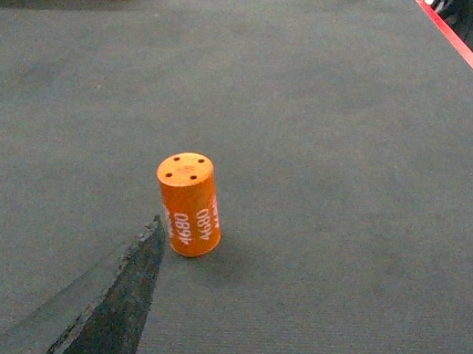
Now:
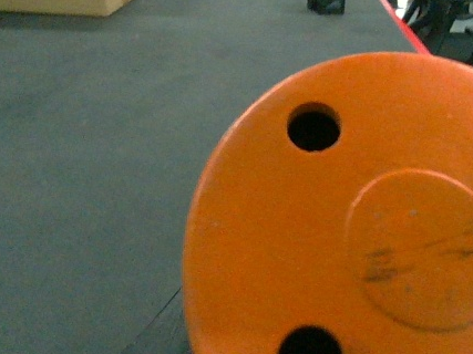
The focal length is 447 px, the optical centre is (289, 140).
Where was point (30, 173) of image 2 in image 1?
[42, 128]
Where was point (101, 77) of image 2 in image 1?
[118, 49]
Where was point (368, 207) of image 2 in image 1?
moved
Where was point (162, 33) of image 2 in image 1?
[181, 12]
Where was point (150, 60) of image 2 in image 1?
[167, 34]
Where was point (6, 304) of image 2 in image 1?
[9, 240]
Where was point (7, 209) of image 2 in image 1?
[17, 159]
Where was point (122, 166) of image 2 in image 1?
[132, 124]
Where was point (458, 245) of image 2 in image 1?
out of view
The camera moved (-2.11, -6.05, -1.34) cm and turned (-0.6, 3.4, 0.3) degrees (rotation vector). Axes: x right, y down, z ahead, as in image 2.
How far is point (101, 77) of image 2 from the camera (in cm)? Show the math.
Same point in image 1: (118, 49)
Lens distortion: small
Without the rotation = (118, 49) rotated by (0.6, -3.4, -0.3) degrees = (86, 43)
Parallax in y = 43 − 77 = -34 px
Pixels from centre = 43 − 140 = -97 px
Depth = (focal length × move down − pixels from centre × move ahead) ÷ parallax = (447 × (-6.05) − (-97) × (-1.34)) ÷ (-34) = (-2704.35 − 129.98) ÷ (-34) = -2834.33 ÷ (-34) = 83.4 cm
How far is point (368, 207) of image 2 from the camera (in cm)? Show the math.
Same point in image 1: it moved, so can't triangulate
Depth ≈ 7.0 cm
